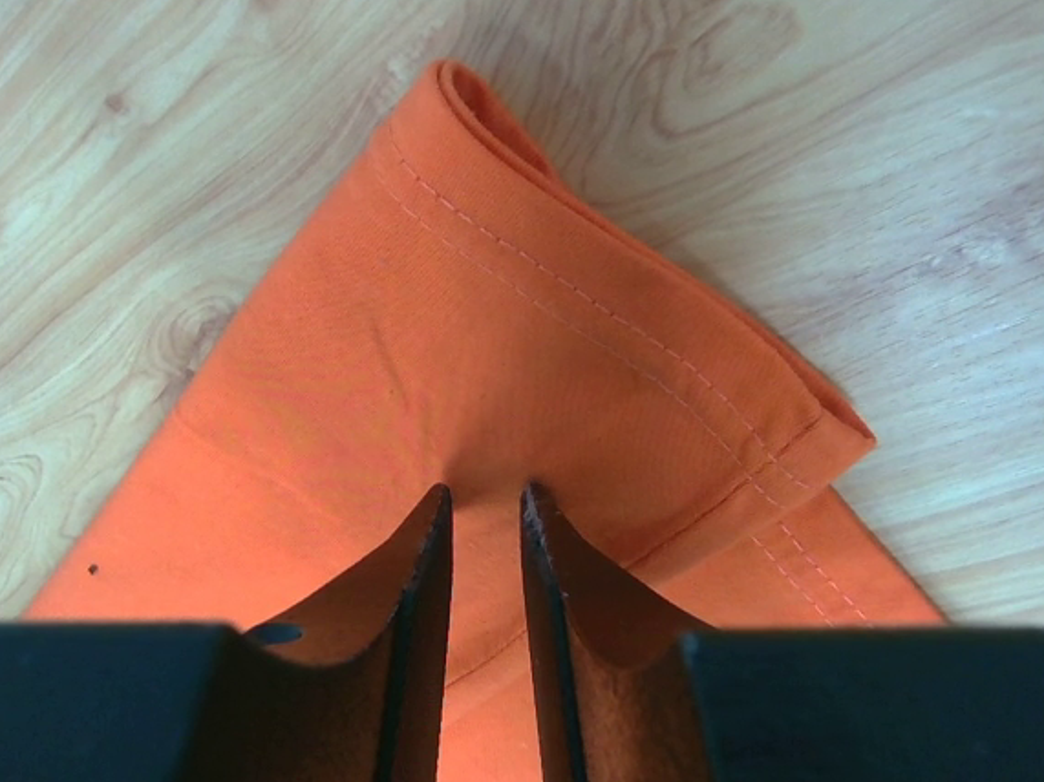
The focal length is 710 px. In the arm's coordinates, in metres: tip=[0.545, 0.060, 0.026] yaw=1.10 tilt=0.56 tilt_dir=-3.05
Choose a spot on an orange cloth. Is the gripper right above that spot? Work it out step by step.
Orange cloth: pixel (458, 327)
Spot straight below the gripper: (496, 494)
Gap right in the picture ≈ -0.007 m
Gap up in the picture ≈ 0.038 m
Picture right, in the arm's axes = (cos(yaw), sin(yaw)) = (cos(1.10), sin(1.10)) = (0.454, 0.891)
Picture up, in the arm's axes = (-sin(yaw), cos(yaw)) = (-0.891, 0.454)
Move = gap right × picture right + gap up × picture up = -0.007 × (0.454, 0.891) + 0.038 × (-0.891, 0.454) = (-0.037, 0.011) m
Target = tip + move = (0.545, 0.060) + (-0.037, 0.011) = (0.508, 0.071) m
Distance to move = √((-0.037)² + 0.011²) = 0.039 m
Lined up (within 0.02 m)? 0.039 ≥ 0.02, so no
